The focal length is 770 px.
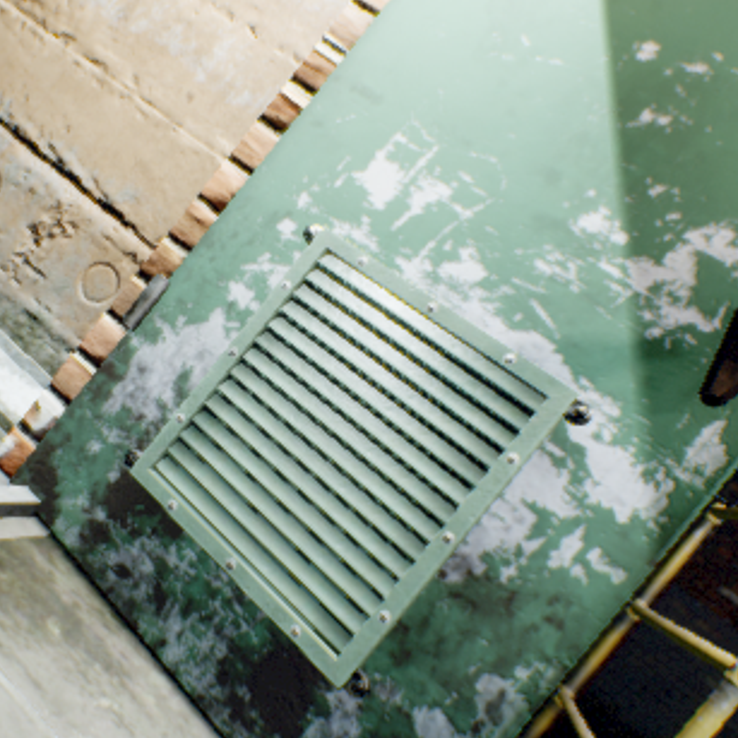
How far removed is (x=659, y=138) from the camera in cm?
147

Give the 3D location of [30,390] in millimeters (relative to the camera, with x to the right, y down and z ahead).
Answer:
(-920, 58, 1965)

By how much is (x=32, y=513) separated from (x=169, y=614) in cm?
40

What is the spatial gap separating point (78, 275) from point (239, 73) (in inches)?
28.2

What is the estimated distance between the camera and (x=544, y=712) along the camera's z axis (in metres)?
3.28

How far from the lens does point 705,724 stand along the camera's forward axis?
6.78 ft

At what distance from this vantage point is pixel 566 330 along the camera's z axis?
1.41 meters

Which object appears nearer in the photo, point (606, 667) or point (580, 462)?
point (580, 462)

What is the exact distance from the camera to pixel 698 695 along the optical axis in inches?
302

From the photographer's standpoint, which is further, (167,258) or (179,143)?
(179,143)

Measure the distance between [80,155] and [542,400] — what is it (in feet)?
4.90

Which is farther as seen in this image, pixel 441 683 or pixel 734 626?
pixel 734 626

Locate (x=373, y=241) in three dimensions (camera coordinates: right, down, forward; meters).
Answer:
(0.00, -0.26, 1.55)

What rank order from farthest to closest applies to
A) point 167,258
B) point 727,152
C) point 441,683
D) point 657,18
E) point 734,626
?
point 734,626 → point 167,258 → point 657,18 → point 727,152 → point 441,683

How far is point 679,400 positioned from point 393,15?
3.27ft

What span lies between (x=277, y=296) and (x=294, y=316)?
54mm

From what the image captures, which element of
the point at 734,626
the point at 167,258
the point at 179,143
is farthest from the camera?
the point at 734,626

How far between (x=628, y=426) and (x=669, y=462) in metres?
0.08

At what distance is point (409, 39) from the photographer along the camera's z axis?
1663 mm

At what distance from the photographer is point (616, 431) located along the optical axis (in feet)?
4.41

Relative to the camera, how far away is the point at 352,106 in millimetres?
1654

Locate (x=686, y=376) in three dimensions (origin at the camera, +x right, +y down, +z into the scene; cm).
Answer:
(50, 1, 134)

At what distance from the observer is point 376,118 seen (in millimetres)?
1631
